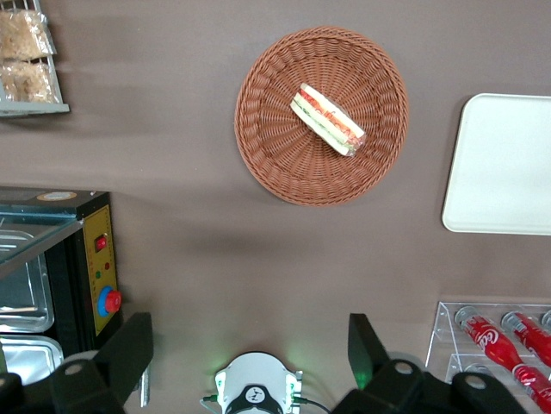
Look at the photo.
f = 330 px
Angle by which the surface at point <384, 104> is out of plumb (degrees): 36
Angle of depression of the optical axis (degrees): 74
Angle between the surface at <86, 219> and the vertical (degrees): 1
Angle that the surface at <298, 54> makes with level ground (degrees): 54
